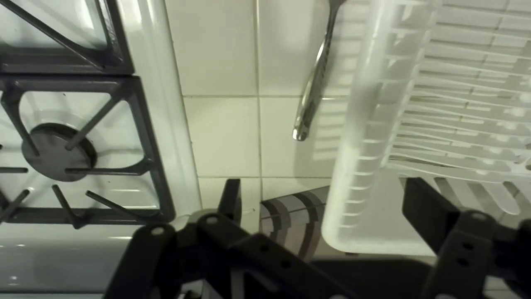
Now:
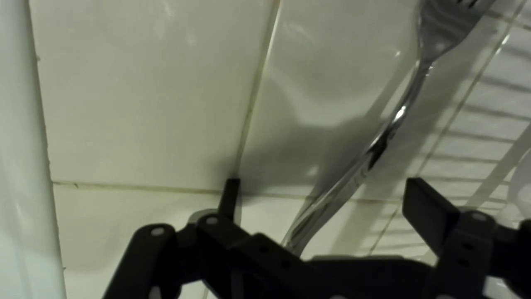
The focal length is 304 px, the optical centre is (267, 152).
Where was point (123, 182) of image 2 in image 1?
[210, 94]
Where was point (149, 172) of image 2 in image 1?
[219, 87]
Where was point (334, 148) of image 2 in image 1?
[305, 64]
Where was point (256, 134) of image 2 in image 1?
[263, 62]
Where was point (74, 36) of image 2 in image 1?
[184, 31]
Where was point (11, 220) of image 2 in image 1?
[170, 117]
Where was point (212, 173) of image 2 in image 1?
[247, 85]
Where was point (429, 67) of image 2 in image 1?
[340, 11]
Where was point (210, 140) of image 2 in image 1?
[242, 68]
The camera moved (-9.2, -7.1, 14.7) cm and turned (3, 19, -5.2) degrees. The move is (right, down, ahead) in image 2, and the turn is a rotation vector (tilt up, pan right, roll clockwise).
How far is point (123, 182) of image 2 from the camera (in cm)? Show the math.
Match in image 1: (210, 94)
Lens distortion: small
Corrected for the turn = (210, 94) rotated by (-3, -19, 5.2) degrees = (101, 94)
Shift in y = 94 − 182 = -88 px
Pixels from centre = 94 − 152 = -58 px
Depth = (focal length × move down − pixels from centre × move ahead) / shift = (304 × (-7.1) − (-58) × 14.7) / (-88) = (-2158.4 − (-852.6)) / (-88) = -1305.8 / (-88) = 14.8 cm
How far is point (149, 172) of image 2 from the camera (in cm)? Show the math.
Match in image 1: (219, 87)
Lens distortion: small
Corrected for the turn = (219, 87) rotated by (-3, -19, 5.2) degrees = (113, 88)
Shift in y = 88 − 172 = -84 px
Pixels from centre = 88 − 152 = -64 px
Depth = (focal length × move down − pixels from centre × move ahead) / shift = (304 × (-7.1) − (-64) × 14.7) / (-84) = (-2158.4 − (-940.8)) / (-84) = -1217.6 / (-84) = 14.5 cm
